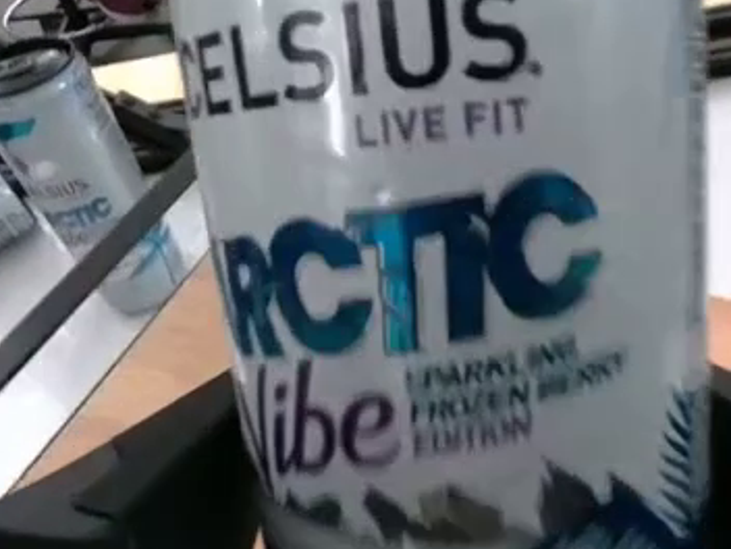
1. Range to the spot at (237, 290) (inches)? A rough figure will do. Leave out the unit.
3
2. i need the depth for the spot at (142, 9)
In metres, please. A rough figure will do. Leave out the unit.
2.29
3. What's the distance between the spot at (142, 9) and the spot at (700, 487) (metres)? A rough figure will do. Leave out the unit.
2.52
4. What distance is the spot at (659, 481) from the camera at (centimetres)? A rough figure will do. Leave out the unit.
7
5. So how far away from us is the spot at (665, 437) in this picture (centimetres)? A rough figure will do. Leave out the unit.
7
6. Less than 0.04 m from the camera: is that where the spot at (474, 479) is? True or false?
false
